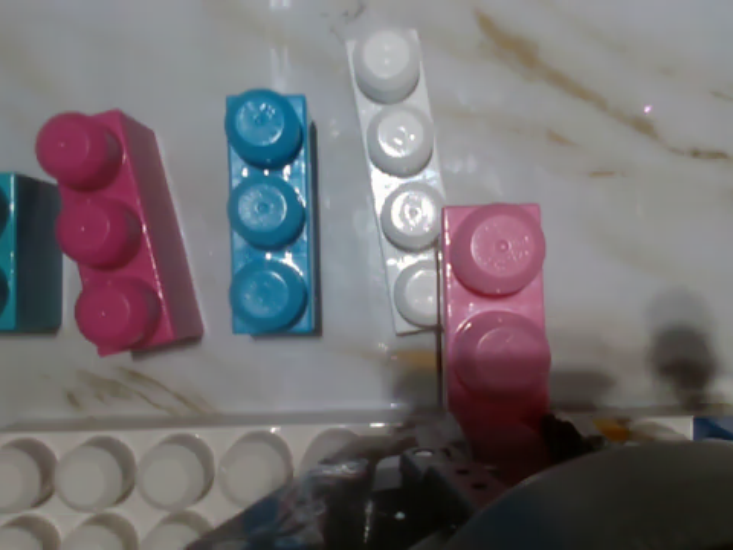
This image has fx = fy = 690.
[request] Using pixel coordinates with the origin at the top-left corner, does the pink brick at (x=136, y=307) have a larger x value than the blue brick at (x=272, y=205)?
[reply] no
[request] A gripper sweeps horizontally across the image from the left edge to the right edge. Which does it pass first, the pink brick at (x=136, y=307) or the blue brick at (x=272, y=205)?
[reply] the pink brick
